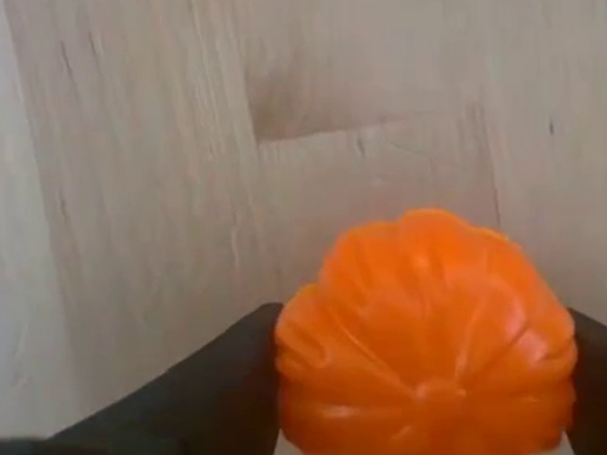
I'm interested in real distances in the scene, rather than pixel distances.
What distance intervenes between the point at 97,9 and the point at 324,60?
0.048 metres

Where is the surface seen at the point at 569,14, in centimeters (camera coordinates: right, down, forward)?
(5.5, -4.4, 10.6)

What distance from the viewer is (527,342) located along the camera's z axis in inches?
2.98

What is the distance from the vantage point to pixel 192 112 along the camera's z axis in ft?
0.385

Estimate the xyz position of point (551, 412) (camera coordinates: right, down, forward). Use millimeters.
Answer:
(37, 28, 77)

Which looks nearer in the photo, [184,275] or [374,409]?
[374,409]

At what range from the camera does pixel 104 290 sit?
0.397ft

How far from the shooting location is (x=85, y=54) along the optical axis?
0.120m

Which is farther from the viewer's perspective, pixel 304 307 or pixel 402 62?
pixel 402 62

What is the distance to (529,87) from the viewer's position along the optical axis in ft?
0.353

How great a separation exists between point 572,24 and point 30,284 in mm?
126

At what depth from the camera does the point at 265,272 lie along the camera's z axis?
0.116 m

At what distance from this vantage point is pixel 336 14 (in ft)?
0.370

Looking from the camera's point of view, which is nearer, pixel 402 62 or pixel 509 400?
pixel 509 400

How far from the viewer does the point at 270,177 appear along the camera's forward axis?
11.5 cm

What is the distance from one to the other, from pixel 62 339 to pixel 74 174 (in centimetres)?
3.5

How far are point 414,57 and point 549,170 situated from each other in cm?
3.7

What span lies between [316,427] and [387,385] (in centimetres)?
1.3

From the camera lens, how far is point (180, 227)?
4.66 inches

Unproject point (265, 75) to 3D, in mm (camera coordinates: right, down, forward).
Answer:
(-7, -31, 115)
